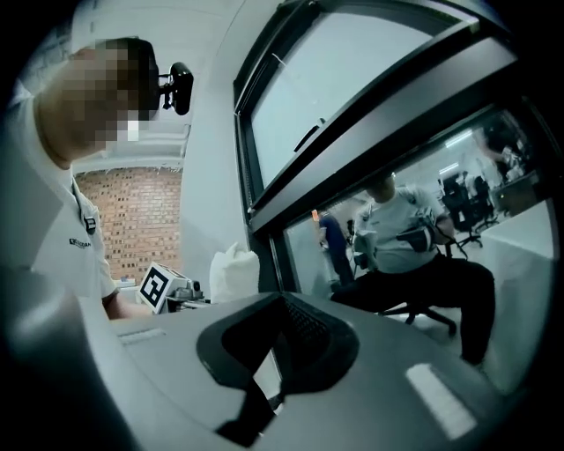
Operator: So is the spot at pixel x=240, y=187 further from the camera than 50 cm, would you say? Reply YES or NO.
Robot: YES
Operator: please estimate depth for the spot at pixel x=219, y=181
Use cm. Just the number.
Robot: 59
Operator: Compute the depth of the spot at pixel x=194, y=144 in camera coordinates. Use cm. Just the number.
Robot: 57
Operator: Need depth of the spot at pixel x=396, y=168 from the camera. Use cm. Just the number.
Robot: 23
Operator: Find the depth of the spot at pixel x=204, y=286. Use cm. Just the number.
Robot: 42
